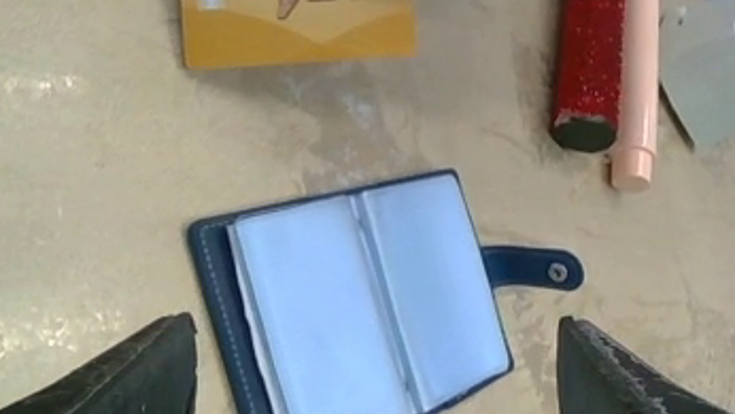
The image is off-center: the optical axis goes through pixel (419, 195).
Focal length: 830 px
how far away is the wallet from the gripper's fingertips in x, y and z? use mm and camera axes x right, y down, z forward, measuring from the fingertips.
=> (-19, 18, 178)
